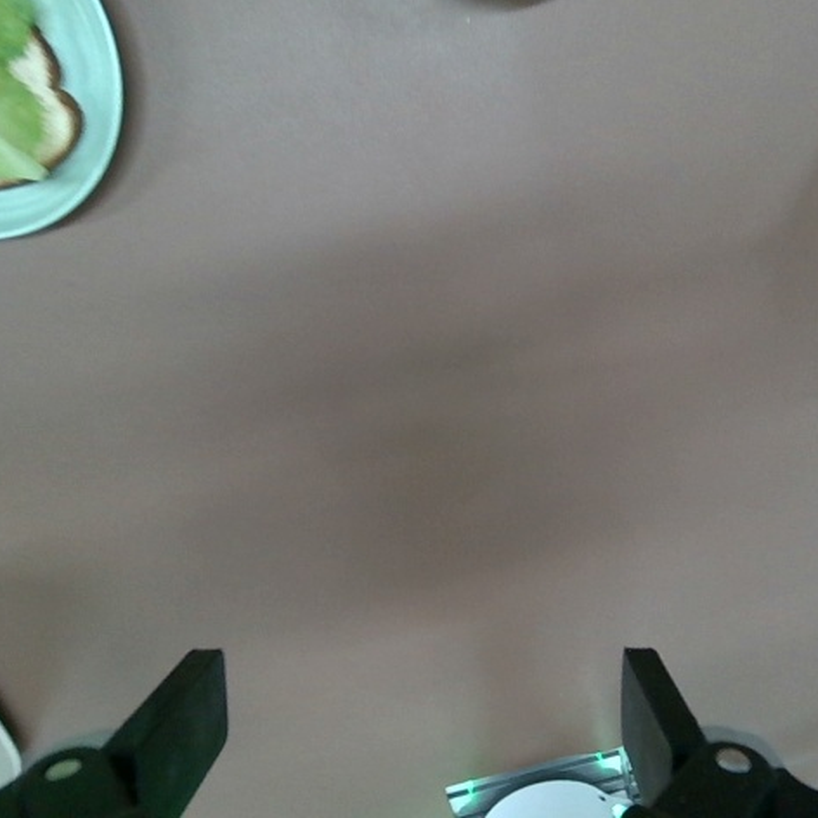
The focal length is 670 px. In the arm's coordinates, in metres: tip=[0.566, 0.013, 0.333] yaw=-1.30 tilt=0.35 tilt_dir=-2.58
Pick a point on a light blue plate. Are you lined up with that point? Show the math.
Light blue plate: pixel (71, 19)
Where the gripper would land: (400, 300)
Offset right in the image ≈ -0.178 m
Offset up in the image ≈ 0.173 m
Image right, in the arm's axes = (cos(yaw), sin(yaw)) = (cos(-1.30), sin(-1.30)) = (0.267, -0.964)
Image up, in the arm's axes = (-sin(yaw), cos(yaw)) = (0.964, 0.267)
Move = offset right × image right + offset up × image up = -0.178 × (0.267, -0.964) + 0.173 × (0.964, 0.267) = (0.119, 0.218) m
New position = tip + move = (0.566, 0.013) + (0.119, 0.218) = (0.685, 0.231) m
Distance to move = √(0.119² + 0.218²) = 0.248 m
Lined up (within 0.02 m)? 0.248 ≥ 0.02, so no
